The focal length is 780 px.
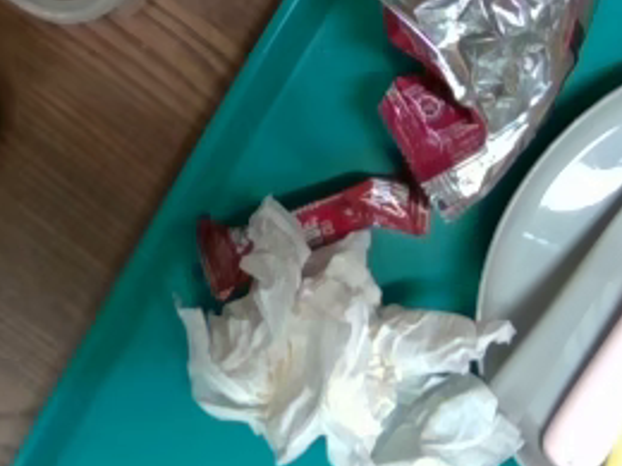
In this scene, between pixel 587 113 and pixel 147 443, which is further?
pixel 147 443

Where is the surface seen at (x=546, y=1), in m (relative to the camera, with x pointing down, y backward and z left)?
(-0.070, -0.254, -0.070)

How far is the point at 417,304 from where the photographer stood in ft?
0.99

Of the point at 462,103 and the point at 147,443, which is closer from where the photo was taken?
the point at 462,103

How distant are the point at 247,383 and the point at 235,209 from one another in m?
0.07

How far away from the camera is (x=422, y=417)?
26.6 centimetres

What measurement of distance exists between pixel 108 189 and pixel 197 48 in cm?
6.2

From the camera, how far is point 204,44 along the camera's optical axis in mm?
284

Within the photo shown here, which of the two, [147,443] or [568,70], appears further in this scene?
[147,443]

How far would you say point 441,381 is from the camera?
0.889 feet

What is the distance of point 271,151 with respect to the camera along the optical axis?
289 millimetres

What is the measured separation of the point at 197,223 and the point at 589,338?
0.486ft

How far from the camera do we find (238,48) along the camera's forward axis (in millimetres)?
286

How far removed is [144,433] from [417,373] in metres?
0.11

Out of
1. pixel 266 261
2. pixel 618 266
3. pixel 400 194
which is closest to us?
pixel 266 261

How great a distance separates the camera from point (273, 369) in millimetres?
258

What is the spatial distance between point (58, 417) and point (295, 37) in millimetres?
168

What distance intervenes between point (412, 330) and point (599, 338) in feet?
0.27

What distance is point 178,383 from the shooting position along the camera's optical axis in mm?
301

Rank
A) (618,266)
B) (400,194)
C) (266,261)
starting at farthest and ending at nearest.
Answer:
(618,266) → (400,194) → (266,261)

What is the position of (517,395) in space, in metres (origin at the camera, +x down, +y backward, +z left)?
(0.059, -0.294, -0.072)

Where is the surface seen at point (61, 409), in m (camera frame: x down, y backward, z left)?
(0.069, -0.288, 0.097)

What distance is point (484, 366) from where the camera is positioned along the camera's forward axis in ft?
0.93
